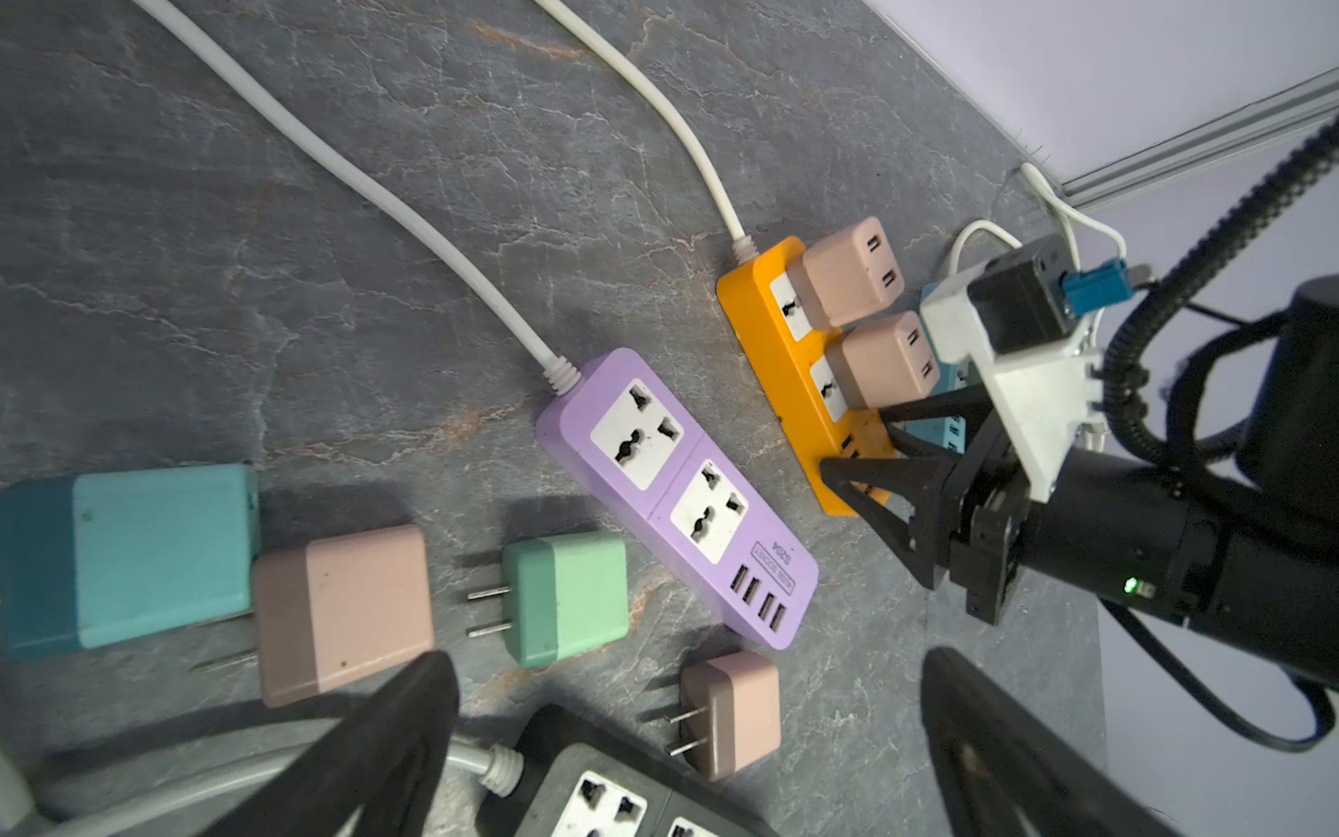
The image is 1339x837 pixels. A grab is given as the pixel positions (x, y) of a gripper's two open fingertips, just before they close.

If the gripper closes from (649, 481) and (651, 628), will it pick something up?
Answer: No

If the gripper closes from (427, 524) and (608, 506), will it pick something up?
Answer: No

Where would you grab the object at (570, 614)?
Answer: [[550, 506], [554, 672]]

